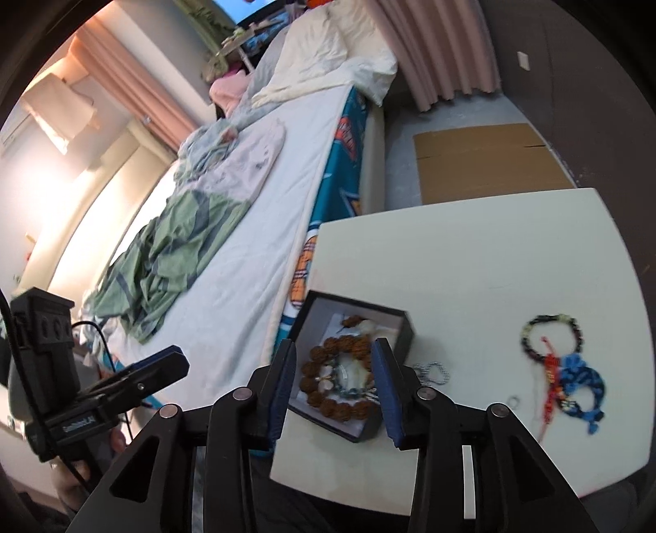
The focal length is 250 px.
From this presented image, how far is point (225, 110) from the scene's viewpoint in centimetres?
142.4

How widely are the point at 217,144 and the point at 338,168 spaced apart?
694 millimetres

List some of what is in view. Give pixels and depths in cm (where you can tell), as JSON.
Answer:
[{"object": "cream white table", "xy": [471, 254], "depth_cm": 25.5}, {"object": "dark beaded bracelet", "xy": [551, 333]}, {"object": "bed", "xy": [246, 229], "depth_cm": 48.7}, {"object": "smaller blue-green beaded bracelet", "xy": [352, 390]}]

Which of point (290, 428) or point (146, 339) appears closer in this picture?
point (290, 428)

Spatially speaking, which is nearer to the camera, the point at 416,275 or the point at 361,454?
the point at 361,454

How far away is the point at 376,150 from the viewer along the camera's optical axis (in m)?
0.831

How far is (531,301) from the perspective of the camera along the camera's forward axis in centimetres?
19.7

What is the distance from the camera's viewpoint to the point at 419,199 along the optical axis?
918 mm

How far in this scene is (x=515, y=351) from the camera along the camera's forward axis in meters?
0.186

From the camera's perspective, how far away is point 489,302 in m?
0.222

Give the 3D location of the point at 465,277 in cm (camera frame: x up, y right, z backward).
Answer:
(0.5, 14.6, -24.7)

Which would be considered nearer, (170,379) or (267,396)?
(267,396)

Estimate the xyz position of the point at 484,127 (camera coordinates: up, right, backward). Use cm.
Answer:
(79.4, 78.5, -94.3)

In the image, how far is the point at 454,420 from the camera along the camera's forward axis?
0.062 metres

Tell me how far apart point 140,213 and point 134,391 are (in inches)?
82.39

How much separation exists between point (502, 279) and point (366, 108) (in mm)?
998

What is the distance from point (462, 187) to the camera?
2.784 feet

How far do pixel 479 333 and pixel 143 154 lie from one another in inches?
104.38
